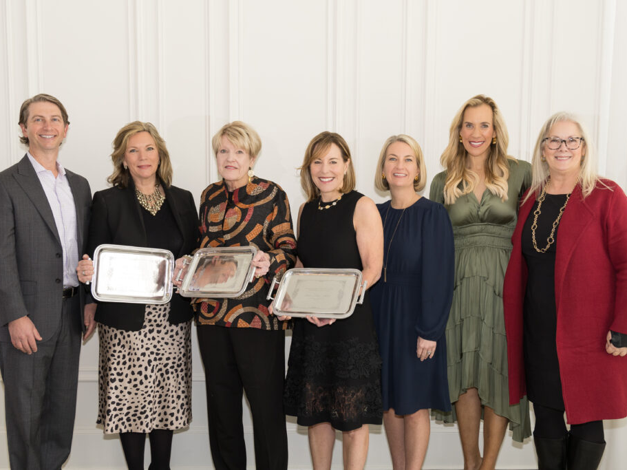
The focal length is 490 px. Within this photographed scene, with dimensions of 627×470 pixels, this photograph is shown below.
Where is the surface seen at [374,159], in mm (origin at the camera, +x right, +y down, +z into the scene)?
(431, -533, 3483)

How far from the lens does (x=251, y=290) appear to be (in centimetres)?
254

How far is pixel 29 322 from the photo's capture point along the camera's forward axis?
8.16 ft

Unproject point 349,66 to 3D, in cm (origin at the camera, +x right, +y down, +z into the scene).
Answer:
(25, -118, 342)

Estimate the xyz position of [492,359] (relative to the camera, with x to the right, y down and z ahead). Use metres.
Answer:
(0.98, 0.68, 2.67)

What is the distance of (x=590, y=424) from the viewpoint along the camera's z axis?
2398 mm

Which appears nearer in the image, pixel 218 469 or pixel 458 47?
pixel 218 469

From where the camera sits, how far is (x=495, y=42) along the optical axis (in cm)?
346

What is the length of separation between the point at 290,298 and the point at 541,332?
1.26 meters

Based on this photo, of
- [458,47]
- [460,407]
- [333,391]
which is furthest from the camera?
[458,47]

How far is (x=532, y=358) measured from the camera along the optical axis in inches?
97.5

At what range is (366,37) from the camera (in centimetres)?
342

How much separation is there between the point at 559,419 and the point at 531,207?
3.54 feet

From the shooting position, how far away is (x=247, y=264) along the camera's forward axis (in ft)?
8.14

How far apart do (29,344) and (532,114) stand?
136 inches

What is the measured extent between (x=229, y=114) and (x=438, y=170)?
5.02ft

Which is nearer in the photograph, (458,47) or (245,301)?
(245,301)

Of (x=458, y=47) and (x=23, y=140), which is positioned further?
(x=458, y=47)

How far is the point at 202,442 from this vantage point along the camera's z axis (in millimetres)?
3462

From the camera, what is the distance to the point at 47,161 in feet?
8.78

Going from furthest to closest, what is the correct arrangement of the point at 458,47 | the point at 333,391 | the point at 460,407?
the point at 458,47
the point at 460,407
the point at 333,391

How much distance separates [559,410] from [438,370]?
608 millimetres

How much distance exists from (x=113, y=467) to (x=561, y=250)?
3199 millimetres
